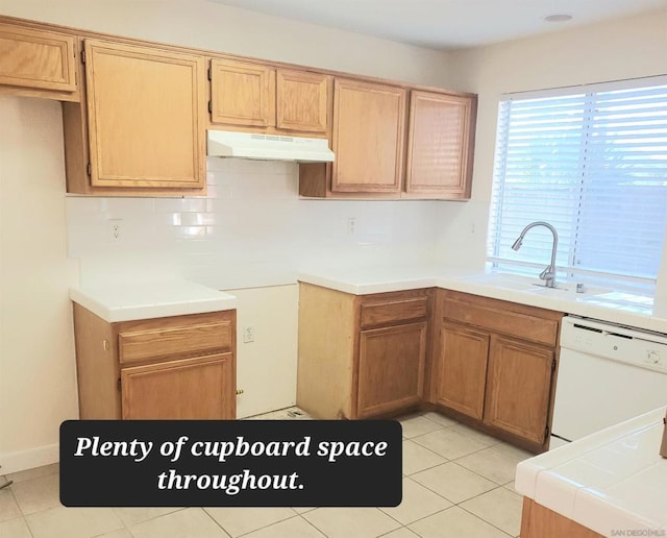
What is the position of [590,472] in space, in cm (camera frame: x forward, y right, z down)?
(112, 51, 40)

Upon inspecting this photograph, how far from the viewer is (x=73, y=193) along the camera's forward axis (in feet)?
9.05

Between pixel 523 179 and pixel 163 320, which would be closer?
pixel 163 320

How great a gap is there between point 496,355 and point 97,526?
2.19m

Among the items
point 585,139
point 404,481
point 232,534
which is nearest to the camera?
point 232,534

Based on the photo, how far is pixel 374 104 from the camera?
3.41m

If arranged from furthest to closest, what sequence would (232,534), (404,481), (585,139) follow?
1. (585,139)
2. (404,481)
3. (232,534)

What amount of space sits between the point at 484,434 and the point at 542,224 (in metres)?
1.31

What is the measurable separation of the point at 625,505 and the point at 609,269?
2.62m

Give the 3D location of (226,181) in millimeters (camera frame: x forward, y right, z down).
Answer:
(3273, -613, -499)

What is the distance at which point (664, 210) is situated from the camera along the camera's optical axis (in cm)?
310

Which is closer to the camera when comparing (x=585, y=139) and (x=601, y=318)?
(x=601, y=318)

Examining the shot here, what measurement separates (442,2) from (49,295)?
8.21ft

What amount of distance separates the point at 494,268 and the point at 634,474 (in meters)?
2.95

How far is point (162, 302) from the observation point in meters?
2.60

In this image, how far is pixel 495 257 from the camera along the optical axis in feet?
13.1

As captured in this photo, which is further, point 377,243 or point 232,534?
point 377,243

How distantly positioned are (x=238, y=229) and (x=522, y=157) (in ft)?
6.32

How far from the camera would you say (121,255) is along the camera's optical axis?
3.00 meters

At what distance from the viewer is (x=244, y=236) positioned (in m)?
3.39

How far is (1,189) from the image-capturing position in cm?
265

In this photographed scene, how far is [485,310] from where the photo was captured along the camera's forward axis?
10.9 feet

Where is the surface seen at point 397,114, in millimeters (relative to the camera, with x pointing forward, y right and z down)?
(3516, 395, -954)
